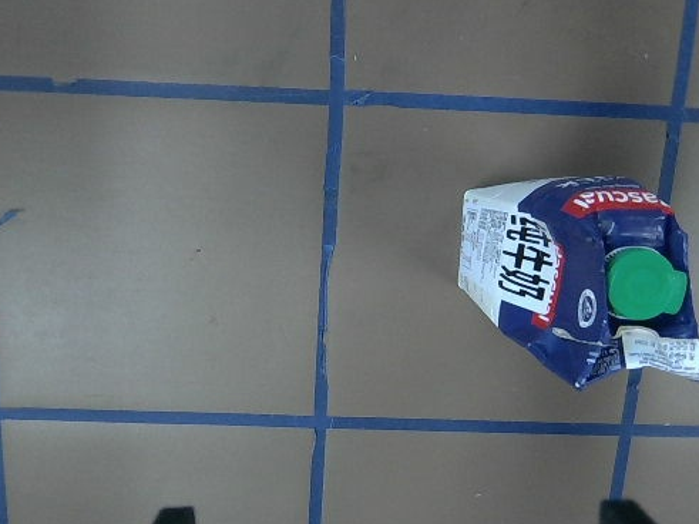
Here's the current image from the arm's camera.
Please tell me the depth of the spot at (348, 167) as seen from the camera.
46.2 cm
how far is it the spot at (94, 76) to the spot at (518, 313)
31.4 cm
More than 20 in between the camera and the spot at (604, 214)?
no
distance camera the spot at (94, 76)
44.3 cm
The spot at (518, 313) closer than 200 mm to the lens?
no
